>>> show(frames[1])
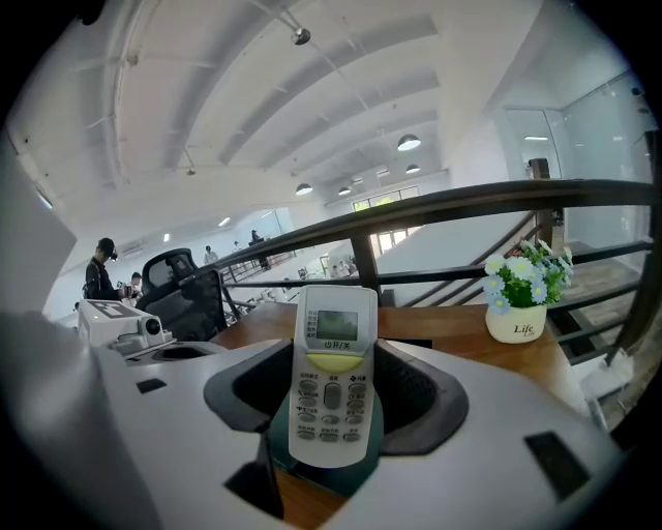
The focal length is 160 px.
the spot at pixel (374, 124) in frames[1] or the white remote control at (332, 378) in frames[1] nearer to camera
The white remote control at (332, 378) in frames[1] is closer to the camera.
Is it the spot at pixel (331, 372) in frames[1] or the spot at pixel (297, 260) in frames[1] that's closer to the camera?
The spot at pixel (331, 372) in frames[1].
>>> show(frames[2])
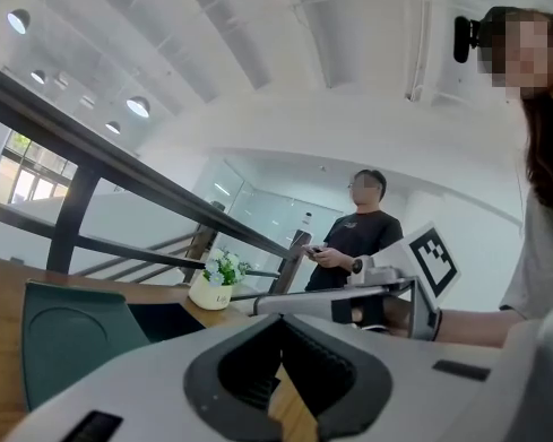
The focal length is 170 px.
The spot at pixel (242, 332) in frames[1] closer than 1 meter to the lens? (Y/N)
Y
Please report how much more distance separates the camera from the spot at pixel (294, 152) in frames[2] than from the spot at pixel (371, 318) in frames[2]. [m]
1.91 meters behind.
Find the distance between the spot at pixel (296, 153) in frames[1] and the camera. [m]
Around 3.85 meters.
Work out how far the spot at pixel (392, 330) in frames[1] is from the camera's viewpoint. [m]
I'd estimate 0.35 meters.
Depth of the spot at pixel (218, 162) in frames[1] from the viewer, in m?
The camera is 3.13 meters from the spot at pixel (218, 162) in frames[1].
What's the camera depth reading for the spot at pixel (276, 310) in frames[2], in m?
0.12 meters, roughly.
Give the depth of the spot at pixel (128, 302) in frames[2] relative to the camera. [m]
It's roughly 0.26 meters from the lens.
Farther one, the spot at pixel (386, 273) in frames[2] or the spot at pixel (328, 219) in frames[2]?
Probably the spot at pixel (328, 219) in frames[2].
